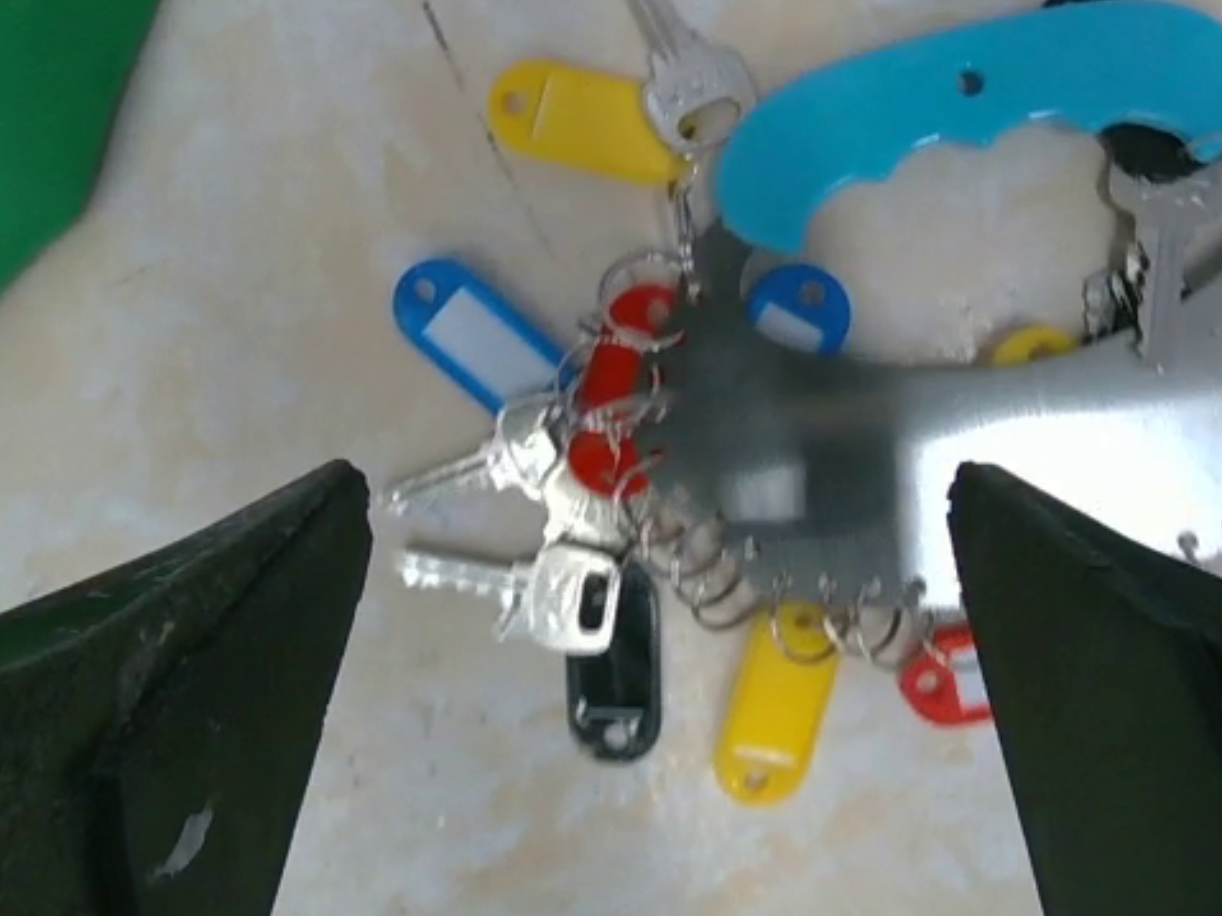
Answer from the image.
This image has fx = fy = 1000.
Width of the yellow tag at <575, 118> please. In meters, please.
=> Approximately 0.022 m
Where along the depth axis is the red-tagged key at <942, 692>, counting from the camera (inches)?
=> Approximately 8.9 in
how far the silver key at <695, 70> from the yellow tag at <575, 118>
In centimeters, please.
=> Approximately 2.9 cm
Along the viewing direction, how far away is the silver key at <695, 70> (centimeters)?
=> Approximately 22.5 cm
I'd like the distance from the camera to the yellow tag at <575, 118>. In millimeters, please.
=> Approximately 226 mm
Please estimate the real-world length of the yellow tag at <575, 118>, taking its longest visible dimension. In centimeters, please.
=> Approximately 3.9 cm
